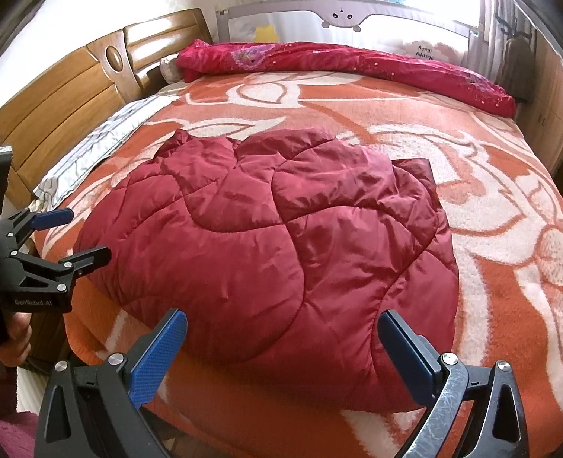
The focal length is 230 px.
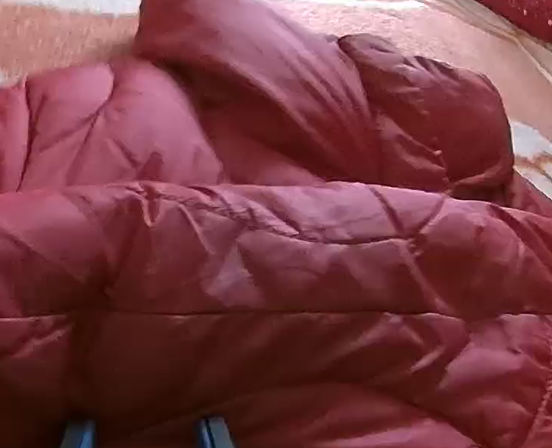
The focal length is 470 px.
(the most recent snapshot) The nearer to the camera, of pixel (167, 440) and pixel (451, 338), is pixel (167, 440).
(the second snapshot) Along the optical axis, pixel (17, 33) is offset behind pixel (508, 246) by 96 mm.
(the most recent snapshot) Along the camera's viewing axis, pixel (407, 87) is 256 mm out.
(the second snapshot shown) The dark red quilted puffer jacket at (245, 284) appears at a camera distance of 104 mm.
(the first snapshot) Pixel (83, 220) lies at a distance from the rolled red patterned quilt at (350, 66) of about 1118 mm.
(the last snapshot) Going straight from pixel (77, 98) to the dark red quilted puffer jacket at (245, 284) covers 108 mm.
